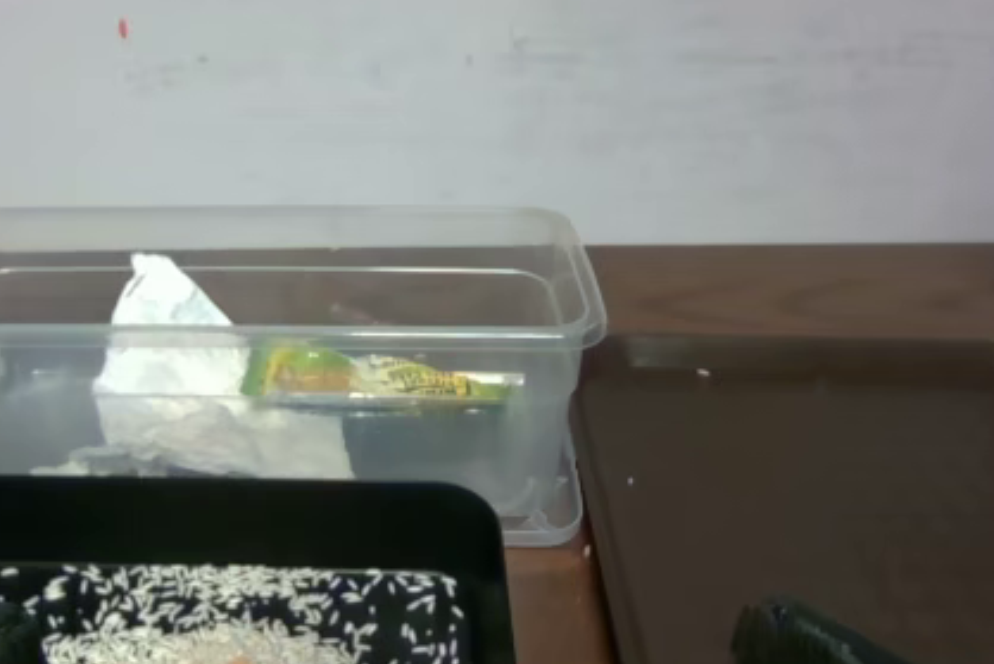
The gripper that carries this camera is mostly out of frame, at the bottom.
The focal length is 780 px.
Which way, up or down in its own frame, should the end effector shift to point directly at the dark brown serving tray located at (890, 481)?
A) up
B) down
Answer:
B
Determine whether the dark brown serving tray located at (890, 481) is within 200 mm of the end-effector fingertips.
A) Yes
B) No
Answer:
B
